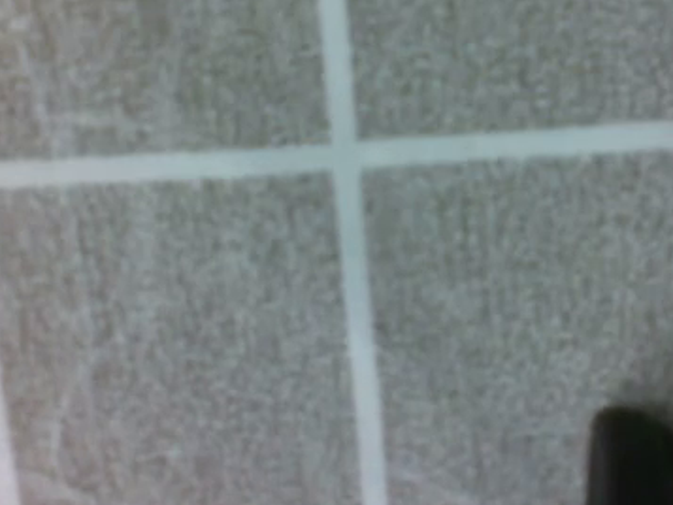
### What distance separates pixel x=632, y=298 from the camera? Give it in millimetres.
around 121 millimetres

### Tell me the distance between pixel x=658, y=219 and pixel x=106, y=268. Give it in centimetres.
around 5.9 centimetres

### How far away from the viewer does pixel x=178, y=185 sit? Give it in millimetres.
around 123 millimetres

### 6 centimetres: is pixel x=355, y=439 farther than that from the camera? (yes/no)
yes

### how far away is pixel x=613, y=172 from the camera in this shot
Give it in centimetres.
around 11.7 centimetres

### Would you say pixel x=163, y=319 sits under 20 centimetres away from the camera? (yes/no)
yes

